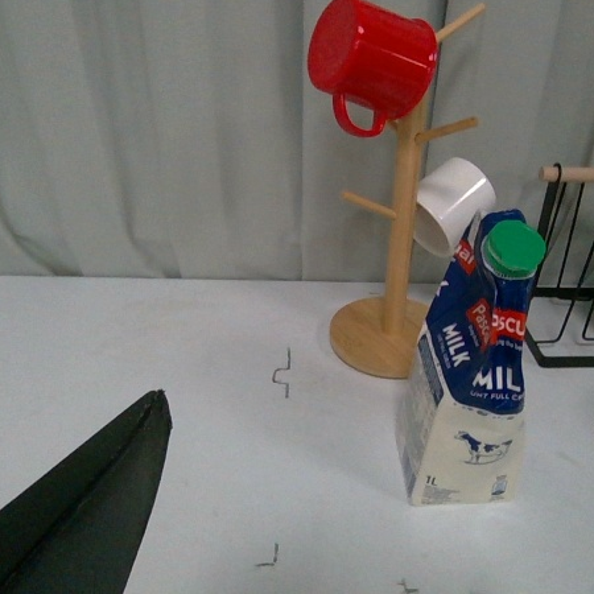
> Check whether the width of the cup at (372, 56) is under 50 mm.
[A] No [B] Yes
A
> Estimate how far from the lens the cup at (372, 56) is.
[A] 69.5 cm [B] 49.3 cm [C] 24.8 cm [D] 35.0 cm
D
